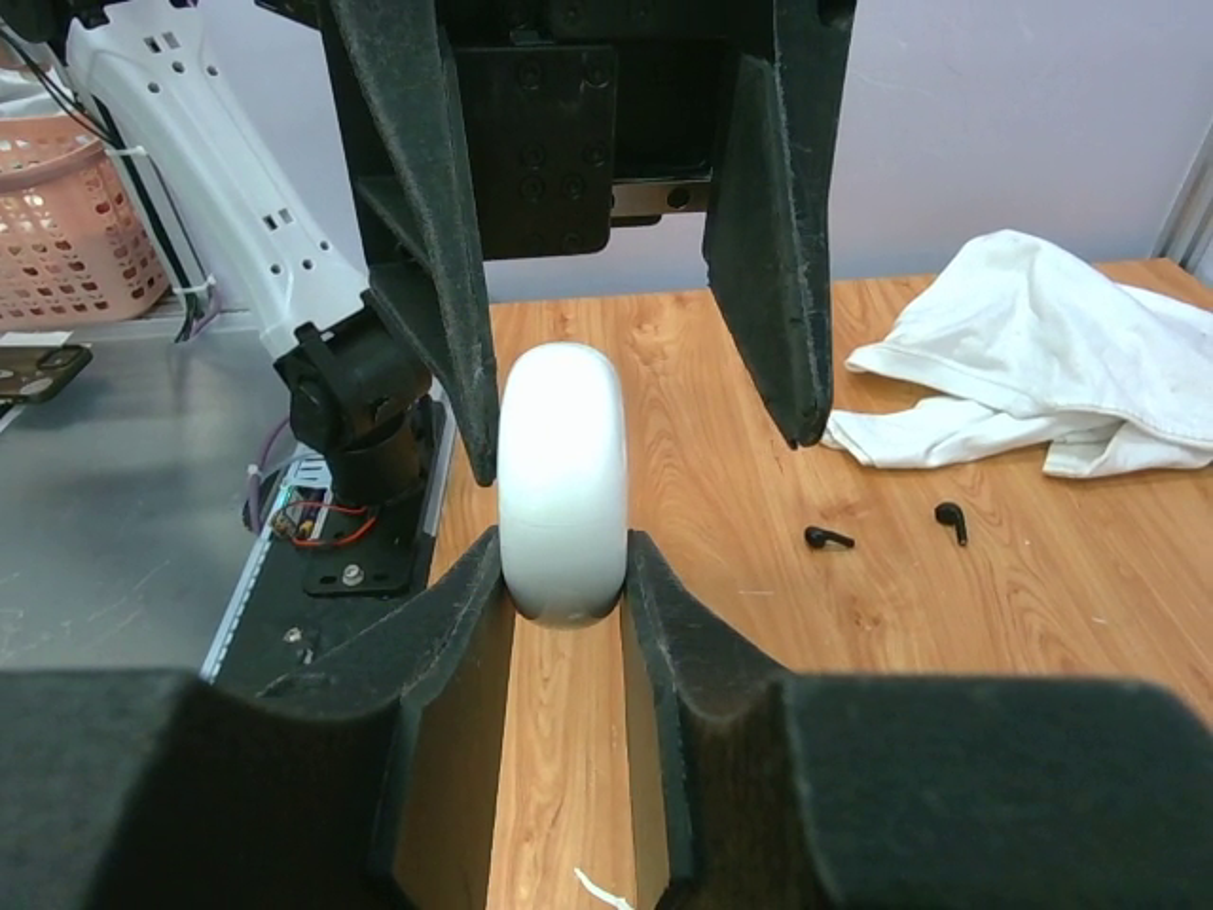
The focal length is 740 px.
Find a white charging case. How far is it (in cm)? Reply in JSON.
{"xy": [561, 440], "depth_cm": 11.1}
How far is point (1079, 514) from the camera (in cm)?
49.5
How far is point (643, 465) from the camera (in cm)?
56.2
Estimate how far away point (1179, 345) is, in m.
0.534
